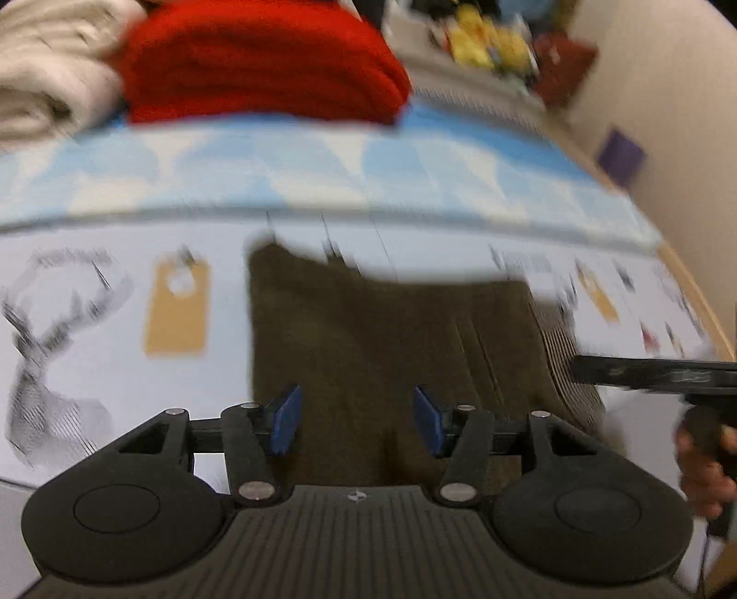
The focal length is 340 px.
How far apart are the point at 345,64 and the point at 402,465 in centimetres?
62.1

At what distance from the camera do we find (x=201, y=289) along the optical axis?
0.261m

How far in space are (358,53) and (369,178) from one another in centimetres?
28.7

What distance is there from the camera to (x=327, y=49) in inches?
19.17

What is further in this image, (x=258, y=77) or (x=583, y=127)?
(x=583, y=127)

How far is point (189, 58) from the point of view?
1.372ft

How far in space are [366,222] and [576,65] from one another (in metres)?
1.381

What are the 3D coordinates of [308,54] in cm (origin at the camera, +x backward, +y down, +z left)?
(-48.7, -42.8, 10.3)

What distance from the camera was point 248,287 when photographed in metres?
0.272

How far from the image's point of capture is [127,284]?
24.2 cm

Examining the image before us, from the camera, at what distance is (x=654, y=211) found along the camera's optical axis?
1038mm

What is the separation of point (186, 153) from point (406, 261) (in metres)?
0.324

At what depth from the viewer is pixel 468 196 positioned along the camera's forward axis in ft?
1.569

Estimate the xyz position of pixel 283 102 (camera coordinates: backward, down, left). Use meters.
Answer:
(-0.562, -0.373, 0.159)

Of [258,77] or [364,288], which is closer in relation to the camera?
[364,288]

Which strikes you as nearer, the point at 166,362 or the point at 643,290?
the point at 166,362

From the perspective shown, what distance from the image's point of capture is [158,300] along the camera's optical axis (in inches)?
9.51
